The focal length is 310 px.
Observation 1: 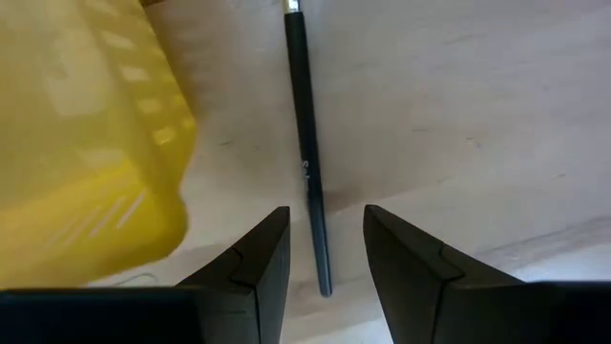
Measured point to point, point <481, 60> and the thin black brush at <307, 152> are 7 cm apart.
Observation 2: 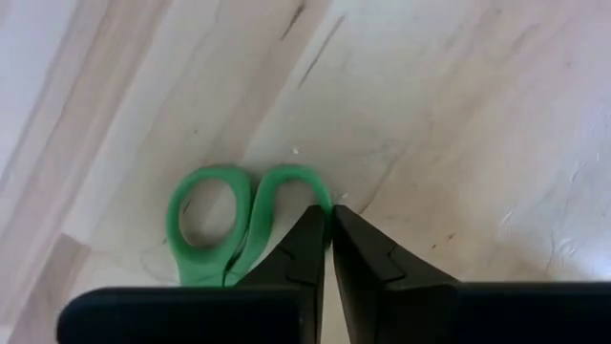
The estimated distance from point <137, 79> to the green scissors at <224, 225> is 6 cm.
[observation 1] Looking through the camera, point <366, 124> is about 12 cm away.
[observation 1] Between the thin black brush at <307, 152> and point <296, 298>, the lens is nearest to the thin black brush at <307, 152>.
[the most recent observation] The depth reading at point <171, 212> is 12 cm.
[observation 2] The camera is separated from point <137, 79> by 11 cm.
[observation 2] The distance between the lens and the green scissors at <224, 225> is 12 cm.
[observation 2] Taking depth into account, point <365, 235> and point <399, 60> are 6 cm apart.
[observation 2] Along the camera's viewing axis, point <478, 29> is 10 cm out.
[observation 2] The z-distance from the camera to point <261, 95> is 11 cm.
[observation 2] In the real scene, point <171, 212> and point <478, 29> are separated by 13 cm, point to point.
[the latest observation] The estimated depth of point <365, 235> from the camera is 8 cm.
